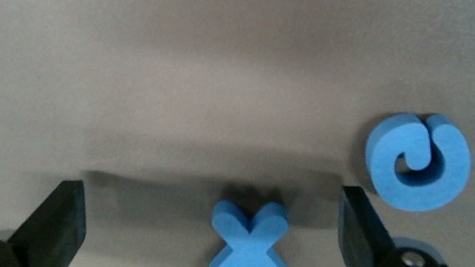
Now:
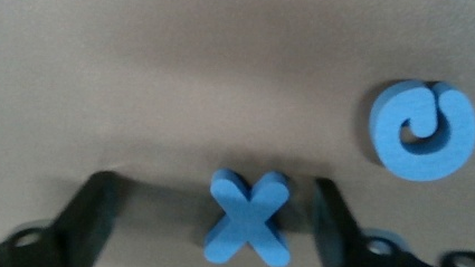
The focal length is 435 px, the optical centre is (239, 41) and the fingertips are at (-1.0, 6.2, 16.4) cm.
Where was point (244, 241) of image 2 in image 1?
out of view
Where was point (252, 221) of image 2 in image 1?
[253, 251]
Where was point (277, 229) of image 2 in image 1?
[278, 258]
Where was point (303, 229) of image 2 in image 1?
[302, 258]
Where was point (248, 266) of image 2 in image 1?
out of view
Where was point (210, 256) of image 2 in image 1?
out of view
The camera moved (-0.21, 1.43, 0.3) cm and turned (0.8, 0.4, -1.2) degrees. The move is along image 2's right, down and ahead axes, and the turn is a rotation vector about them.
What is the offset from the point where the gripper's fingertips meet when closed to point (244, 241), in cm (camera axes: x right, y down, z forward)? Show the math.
In image 1: out of view, so can't triangulate
Estimated depth ≈ 14.5 cm
Right of the camera = (x − centre x) × depth ÷ focal length = (244 − 239) × 14.5 ÷ 435 = 0.2 cm
Down from the camera = (y − centre y) × depth ÷ focal length = (241 − 41) × 14.5 ÷ 435 = 6.7 cm
Offset = (right, down, depth) − fingertips = (0.2, 6.7, 14.5) − (-1.0, 6.2, 16.4) = (1.2, 0.5, -1.9) cm
Between the fingers? yes
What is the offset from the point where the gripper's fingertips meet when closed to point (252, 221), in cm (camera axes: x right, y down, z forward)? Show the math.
In image 1: (253, 251)
Lens distortion: small
Without the rotation = (253, 251) rotated by (-0.8, -0.4, 1.2) degrees = (246, 259)
Shift in y = 259 − 221 = 38 px
Pixels from centre = 259 − 41 = 218 px
Depth = (focal length × move down − pixels from centre × move ahead) ÷ shift = (435 × 1.43 − 218 × 0.3) ÷ 38 = (622.05 − 65.4) ÷ 38 = 556.65 ÷ 38 = 14.6 cm
Right of the camera = (x − centre x) × depth ÷ focal length = (252 − 239) × 14.6 ÷ 435 = 0.4 cm
Down from the camera = (y − centre y) × depth ÷ focal length = (221 − 41) × 14.6 ÷ 435 = 6.0 cm
Offset = (right, down, depth) − fingertips = (0.4, 6.0, 14.6) − (-1.0, 6.2, 16.4) = (1.4, -0.2, -1.8) cm
Between the fingers? yes
